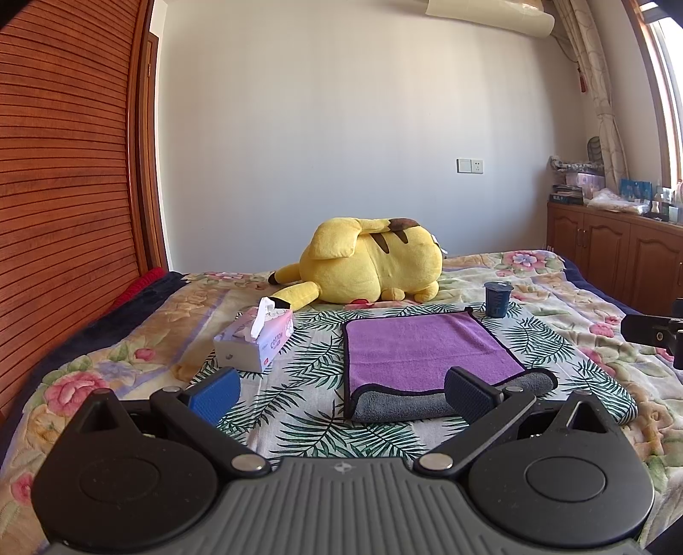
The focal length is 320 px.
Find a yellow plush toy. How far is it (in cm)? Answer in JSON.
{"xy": [352, 259], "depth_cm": 76.7}
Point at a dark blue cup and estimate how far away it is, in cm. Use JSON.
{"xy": [496, 290], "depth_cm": 60.6}
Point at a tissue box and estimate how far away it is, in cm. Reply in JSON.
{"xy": [238, 353], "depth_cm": 46.6}
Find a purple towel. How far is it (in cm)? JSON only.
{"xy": [401, 355], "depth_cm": 49.6}
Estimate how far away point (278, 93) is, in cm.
147.9
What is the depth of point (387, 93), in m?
1.483
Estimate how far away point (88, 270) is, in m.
0.577
